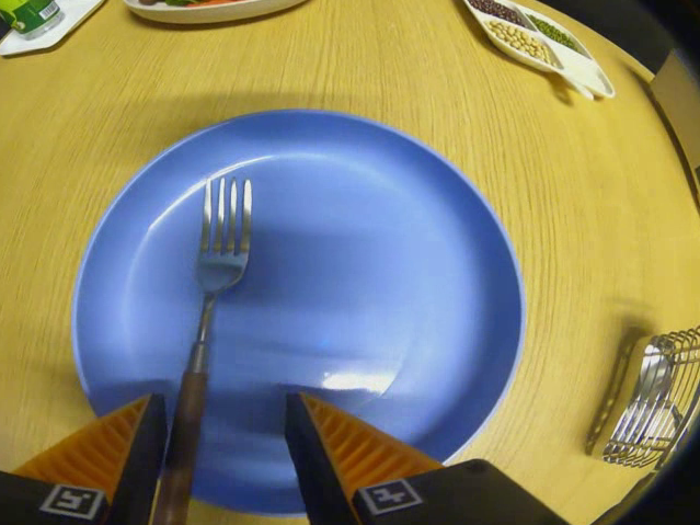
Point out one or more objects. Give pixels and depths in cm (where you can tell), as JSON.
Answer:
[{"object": "round wooden table", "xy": [10, 217], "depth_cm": 15.2}, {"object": "wire cutlery holder", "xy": [667, 392]}, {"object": "large blue plate", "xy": [393, 272], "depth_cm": 16.7}, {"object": "fork", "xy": [205, 316], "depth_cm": 14.6}]

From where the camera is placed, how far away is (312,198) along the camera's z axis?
172mm

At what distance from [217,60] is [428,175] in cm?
17.4

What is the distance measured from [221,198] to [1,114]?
256 millimetres

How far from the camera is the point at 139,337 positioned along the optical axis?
13.9cm

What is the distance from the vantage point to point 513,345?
0.149 metres

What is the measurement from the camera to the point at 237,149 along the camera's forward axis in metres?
0.163

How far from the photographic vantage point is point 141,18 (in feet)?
0.740

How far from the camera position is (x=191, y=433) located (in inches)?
4.68

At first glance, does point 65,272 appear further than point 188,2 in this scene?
No

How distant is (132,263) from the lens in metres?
0.144

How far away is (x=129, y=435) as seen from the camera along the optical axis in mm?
88

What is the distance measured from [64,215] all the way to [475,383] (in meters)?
0.243

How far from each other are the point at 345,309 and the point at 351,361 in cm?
2.6

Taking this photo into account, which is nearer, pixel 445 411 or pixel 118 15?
pixel 445 411

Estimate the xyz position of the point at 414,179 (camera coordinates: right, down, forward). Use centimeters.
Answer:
(3.4, -4.6, 17.5)

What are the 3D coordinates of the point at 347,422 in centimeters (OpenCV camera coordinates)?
(0.3, 6.4, 11.7)

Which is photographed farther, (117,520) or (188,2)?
(188,2)
